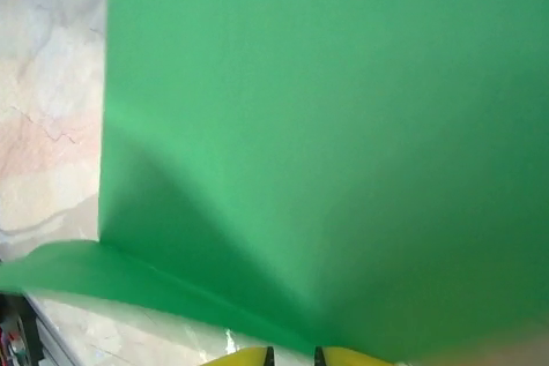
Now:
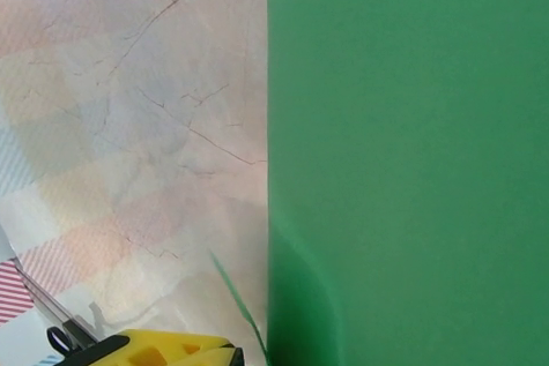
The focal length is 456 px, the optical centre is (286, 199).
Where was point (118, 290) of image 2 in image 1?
[11, 180]
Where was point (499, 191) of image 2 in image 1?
[392, 67]
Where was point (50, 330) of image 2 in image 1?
out of view
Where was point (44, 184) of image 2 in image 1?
out of view
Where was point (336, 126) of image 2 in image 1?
out of view
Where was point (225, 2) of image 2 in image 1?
out of view
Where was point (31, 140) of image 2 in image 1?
out of view
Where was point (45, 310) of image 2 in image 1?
out of view
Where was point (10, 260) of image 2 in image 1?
out of view
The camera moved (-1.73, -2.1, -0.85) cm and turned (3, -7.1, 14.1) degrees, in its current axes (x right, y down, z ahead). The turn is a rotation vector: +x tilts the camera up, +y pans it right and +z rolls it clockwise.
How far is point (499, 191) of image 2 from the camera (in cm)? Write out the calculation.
Match in image 1: (392, 67)
Lens distortion: small
Without the rotation = (392, 67) rotated by (-3, 7.1, -14.1) degrees = (417, 59)
Parallax in y = 59 - 191 = -132 px
Pixels from centre = 59 - 199 = -140 px
Depth = (focal length × move down - pixels from centre × move ahead) / parallax = (456 × (-2.1) - (-140) × (-0.85)) / (-132) = (-957.6 - 119) / (-132) = -1076.6 / (-132) = 8.2 cm
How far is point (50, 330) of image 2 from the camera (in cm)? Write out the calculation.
Match in image 1: out of view, so can't triangulate
Depth ≈ 46.7 cm
